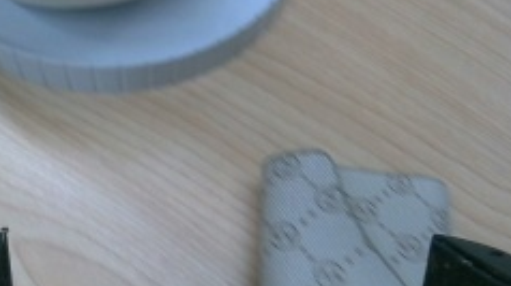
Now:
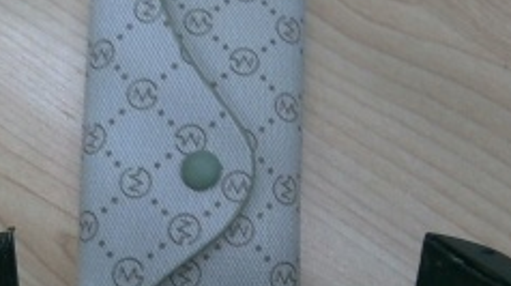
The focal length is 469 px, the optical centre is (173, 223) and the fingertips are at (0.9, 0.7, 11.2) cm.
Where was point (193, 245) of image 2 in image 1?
out of view
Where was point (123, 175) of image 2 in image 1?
out of view
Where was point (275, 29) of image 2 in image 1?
[431, 219]
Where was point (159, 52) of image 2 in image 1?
[344, 239]
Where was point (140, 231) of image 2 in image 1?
out of view
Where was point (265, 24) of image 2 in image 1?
[421, 215]
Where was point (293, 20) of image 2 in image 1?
[443, 211]
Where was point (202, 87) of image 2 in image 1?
[387, 272]
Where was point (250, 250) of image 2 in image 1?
out of view
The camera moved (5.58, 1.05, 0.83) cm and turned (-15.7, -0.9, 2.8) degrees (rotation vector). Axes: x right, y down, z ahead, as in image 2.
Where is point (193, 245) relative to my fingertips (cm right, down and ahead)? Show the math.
Same point in image 1: out of view, so can't triangulate
Depth ≈ 12.0 cm
Right of the camera = (x − centre x) × depth / focal length = (193 − 173) × 12.0 / 469 = 0.5 cm
Down from the camera = (y − centre y) × depth / focal length = (245 − 223) × 12.0 / 469 = 0.6 cm
From the fingertips = (right, down, depth) − fingertips = (0.5, 0.6, 12.0) − (0.9, 0.7, 11.2) = (-0.4, -0.1, 0.8) cm
Between the fingers? maybe
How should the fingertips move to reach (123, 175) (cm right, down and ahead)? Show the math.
Same point in image 1: out of view, so can't triangulate
Depth ≈ 12.4 cm
Right of the camera = (x − centre x) × depth / focal length = (123 − 173) × 12.4 / 469 = -1.3 cm
Down from the camera = (y − centre y) × depth / focal length = (175 − 223) × 12.4 / 469 = -1.3 cm
From the fingertips = (right, down, depth) − fingertips = (-1.3, -1.3, 12.4) − (0.9, 0.7, 11.2) = (-2.2, -2.0, 1.2) cm
Between the fingers? no
